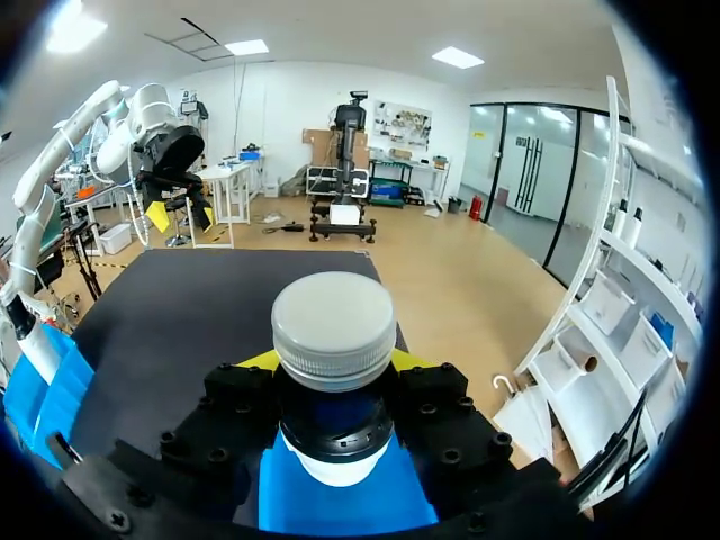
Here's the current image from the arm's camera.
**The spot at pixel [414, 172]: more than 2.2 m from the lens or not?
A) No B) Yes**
B

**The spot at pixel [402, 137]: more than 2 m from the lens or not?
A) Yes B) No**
A

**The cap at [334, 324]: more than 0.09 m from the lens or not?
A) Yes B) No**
B

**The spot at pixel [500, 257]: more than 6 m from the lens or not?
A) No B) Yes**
A

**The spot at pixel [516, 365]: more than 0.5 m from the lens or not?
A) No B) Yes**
B

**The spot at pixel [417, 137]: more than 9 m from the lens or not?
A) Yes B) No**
B

